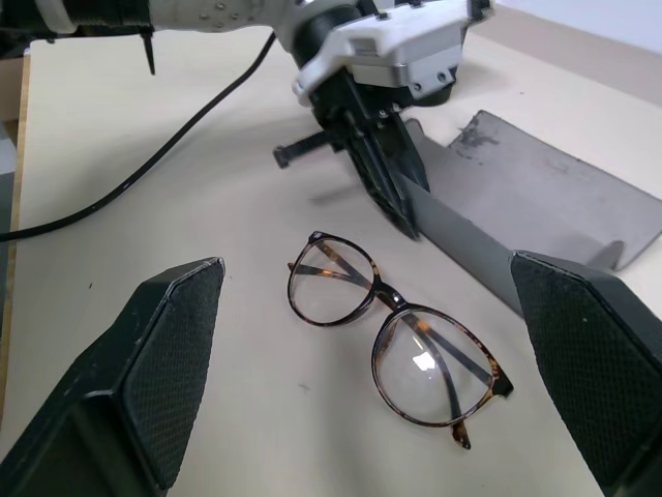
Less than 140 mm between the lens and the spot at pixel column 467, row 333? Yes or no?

No

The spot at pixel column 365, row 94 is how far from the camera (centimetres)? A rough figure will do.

22 cm

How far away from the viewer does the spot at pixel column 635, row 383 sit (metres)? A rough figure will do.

0.06 m

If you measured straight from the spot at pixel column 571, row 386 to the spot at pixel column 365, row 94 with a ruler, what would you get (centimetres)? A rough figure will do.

19 cm

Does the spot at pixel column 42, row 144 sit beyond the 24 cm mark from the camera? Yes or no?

Yes

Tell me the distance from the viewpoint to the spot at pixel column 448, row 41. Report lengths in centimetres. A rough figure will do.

18 cm

